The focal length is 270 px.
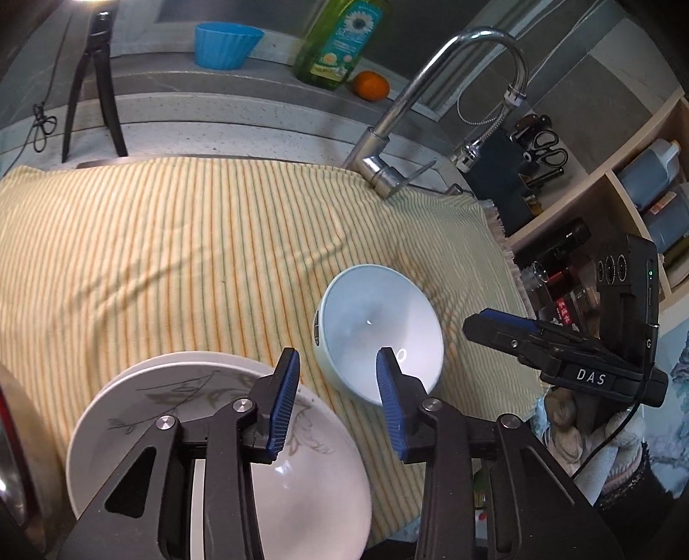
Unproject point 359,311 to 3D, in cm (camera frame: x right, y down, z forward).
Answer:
(1.5, 2.0, 21.0)

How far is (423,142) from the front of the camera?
0.514 m

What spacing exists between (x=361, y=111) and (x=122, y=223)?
1.388ft

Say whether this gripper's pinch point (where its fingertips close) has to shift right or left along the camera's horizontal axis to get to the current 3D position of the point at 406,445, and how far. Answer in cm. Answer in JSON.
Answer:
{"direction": "right", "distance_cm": 1.9}

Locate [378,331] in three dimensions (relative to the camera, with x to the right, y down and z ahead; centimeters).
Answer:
(3.2, 3.8, 21.8)

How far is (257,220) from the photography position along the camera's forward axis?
23.9 cm

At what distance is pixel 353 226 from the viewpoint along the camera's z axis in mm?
296

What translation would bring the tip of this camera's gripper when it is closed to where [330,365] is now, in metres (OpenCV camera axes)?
(-0.006, 0.012, 0.021)

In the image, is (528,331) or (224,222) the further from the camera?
(224,222)

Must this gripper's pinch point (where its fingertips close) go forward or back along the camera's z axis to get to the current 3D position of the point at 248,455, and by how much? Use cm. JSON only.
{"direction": "back", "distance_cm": 6.7}

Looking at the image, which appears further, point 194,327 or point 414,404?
point 194,327

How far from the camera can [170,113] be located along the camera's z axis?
0.271 meters

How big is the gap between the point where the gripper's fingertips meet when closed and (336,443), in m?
0.061

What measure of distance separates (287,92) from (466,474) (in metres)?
0.467

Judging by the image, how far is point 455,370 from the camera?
0.912 ft

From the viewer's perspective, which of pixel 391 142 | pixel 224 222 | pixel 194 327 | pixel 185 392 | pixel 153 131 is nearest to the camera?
pixel 185 392

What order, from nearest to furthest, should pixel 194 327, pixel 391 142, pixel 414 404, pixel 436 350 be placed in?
pixel 414 404 → pixel 194 327 → pixel 436 350 → pixel 391 142

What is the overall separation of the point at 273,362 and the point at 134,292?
0.121 metres

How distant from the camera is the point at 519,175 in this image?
465 mm

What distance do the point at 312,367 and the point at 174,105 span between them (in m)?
0.403

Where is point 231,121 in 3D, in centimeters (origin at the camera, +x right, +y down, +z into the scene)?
(-17.2, -26.0, 33.4)

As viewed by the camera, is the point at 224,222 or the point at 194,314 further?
the point at 224,222

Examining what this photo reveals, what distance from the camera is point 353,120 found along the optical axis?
0.418 metres

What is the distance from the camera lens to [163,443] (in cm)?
5.4

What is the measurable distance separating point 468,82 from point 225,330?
73.9 cm

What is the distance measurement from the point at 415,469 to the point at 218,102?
52.1 centimetres

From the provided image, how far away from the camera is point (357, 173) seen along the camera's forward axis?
0.344m
